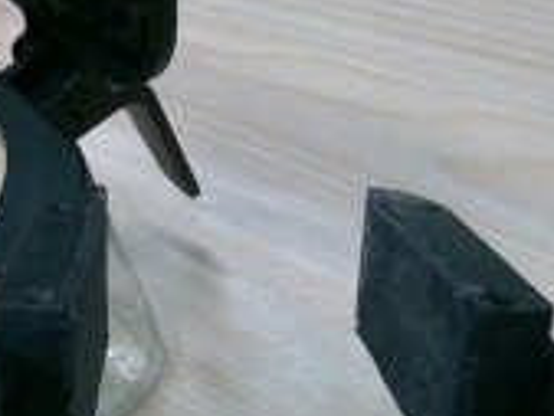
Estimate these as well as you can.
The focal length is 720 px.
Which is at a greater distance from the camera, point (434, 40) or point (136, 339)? Point (434, 40).
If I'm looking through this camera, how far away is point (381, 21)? Around 0.268 meters.
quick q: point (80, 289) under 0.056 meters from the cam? Nope.
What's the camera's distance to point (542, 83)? Around 0.243 meters.
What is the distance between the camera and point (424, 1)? Around 0.272 meters.
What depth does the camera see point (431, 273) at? Around 0.083 meters.
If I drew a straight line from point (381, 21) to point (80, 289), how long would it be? Around 0.216 meters.
